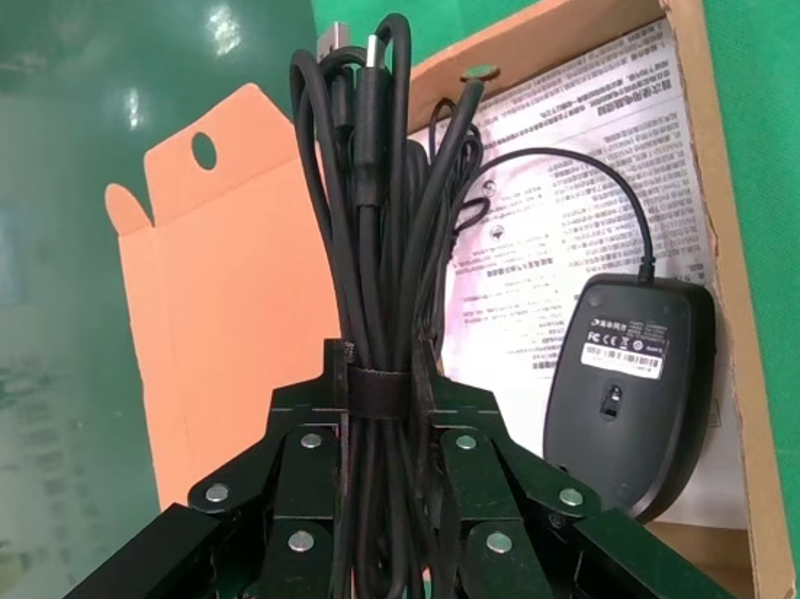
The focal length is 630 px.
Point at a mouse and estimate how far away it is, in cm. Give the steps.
Pixel: (627, 387)
Endpoints: (555, 375), (708, 411)
Size in pixels = √((708 - 555)² + (411 - 375)²) = 157 px
Physical size ≈ 6.2 cm
Depth = focal length × physical size / size in pixels = 630 × 6.2 / 157 = 24.9 cm
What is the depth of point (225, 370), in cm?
42.4
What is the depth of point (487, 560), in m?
0.090
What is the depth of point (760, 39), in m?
0.225
